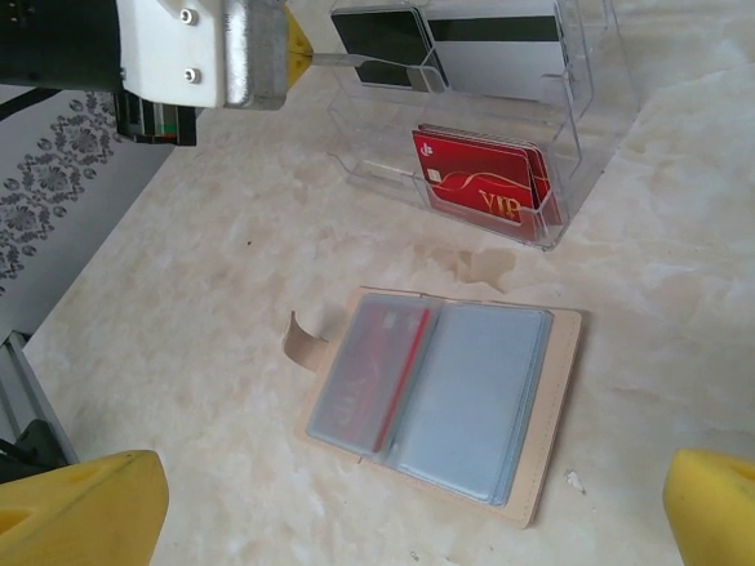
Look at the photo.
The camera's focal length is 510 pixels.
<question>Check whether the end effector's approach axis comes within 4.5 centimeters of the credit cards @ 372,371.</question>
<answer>no</answer>
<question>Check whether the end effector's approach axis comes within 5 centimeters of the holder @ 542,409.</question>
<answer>no</answer>
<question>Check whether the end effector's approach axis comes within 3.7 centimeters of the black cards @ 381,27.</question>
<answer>no</answer>
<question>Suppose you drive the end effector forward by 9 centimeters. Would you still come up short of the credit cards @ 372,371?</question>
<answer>yes</answer>
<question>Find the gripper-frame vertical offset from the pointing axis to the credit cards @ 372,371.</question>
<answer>10.3 centimeters down</answer>
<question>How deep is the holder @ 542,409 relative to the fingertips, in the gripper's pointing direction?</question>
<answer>roughly 12.0 centimeters</answer>
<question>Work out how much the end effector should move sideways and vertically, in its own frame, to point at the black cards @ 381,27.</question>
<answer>2.0 centimeters left and 8.0 centimeters up</answer>
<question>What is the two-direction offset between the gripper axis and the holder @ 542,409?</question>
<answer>6.1 centimeters right and 8.5 centimeters down</answer>
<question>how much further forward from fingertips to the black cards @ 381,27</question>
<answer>roughly 28.9 centimeters</answer>
